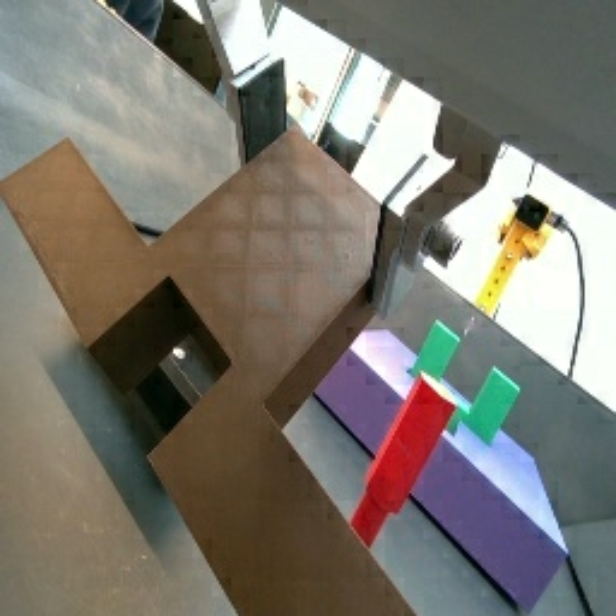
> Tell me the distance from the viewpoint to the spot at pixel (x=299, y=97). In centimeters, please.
about 320.9 cm
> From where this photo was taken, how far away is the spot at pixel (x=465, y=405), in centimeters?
about 43.5 cm
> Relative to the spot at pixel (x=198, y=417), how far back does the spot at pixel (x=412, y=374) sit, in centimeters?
about 28.5 cm
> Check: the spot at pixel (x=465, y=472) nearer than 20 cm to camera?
nope
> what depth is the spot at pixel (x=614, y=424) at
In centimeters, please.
about 52.4 cm
